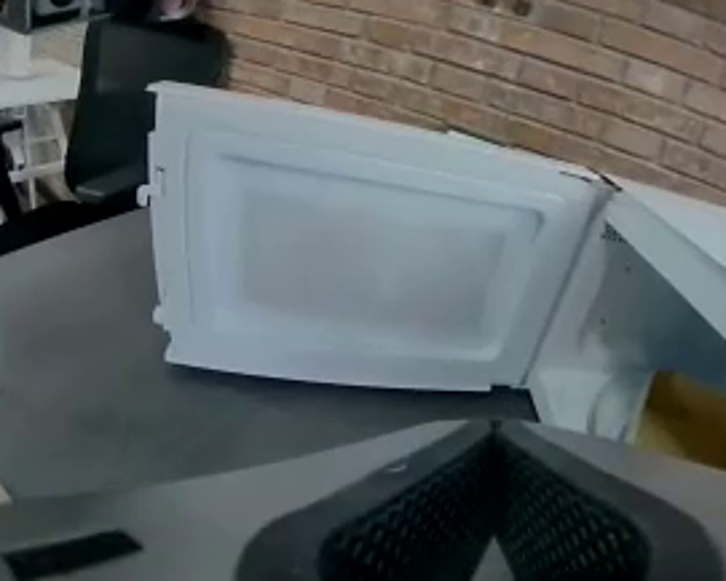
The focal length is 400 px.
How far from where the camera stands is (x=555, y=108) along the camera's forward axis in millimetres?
650

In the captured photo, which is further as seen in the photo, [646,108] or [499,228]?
[646,108]

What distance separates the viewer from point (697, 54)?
0.461 meters

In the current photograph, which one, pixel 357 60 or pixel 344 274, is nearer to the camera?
pixel 344 274

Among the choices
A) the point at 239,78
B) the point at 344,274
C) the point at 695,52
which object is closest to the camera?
the point at 344,274

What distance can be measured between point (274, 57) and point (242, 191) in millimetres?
805

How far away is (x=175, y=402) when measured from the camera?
378 mm

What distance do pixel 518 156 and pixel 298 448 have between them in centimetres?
30.4

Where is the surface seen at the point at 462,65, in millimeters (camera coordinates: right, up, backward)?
(175, 447, -710)

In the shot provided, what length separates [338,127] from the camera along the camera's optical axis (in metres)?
0.278

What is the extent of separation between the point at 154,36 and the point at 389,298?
103.8 centimetres

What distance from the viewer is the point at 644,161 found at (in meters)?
0.599

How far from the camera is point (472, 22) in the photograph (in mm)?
661

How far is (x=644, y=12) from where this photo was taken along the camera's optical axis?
19.00 inches

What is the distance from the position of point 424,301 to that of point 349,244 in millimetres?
83

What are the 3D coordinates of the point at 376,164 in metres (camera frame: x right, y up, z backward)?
(0.007, 0.091, -0.291)

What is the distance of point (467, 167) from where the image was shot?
0.287 metres

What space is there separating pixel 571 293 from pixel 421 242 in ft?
0.503

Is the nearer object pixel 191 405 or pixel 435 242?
pixel 435 242

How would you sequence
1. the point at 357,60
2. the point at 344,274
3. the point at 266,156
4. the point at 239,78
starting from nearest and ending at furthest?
1. the point at 266,156
2. the point at 344,274
3. the point at 357,60
4. the point at 239,78

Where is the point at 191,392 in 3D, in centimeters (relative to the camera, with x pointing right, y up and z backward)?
(-16.0, -9.4, -39.0)

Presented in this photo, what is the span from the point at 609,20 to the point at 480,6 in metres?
0.253

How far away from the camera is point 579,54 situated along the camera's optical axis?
22.87 inches
